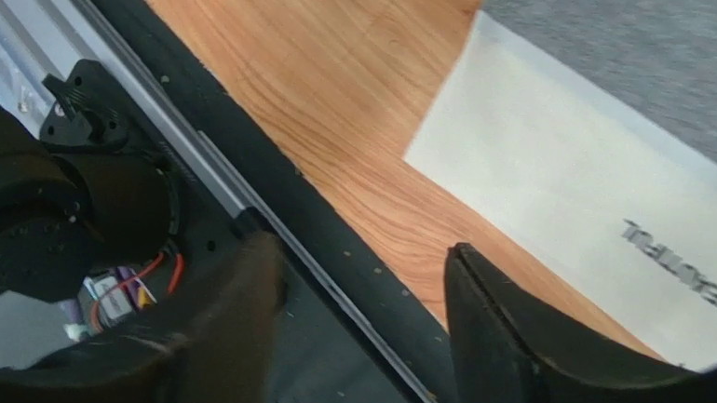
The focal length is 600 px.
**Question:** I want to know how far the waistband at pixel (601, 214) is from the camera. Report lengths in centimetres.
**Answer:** Approximately 24.5 centimeters

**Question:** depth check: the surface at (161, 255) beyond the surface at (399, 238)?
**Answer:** Yes

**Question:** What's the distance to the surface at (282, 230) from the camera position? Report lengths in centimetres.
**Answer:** Approximately 32.6 centimeters

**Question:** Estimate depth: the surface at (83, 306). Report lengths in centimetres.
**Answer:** Approximately 37.6 centimeters

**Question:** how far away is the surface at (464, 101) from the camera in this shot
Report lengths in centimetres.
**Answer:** Approximately 26.7 centimeters

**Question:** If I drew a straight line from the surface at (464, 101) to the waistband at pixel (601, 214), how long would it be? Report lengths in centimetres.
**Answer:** Approximately 7.6 centimeters

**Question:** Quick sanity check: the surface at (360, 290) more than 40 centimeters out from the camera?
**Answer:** No

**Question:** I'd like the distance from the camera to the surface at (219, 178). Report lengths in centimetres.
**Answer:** Approximately 33.5 centimeters

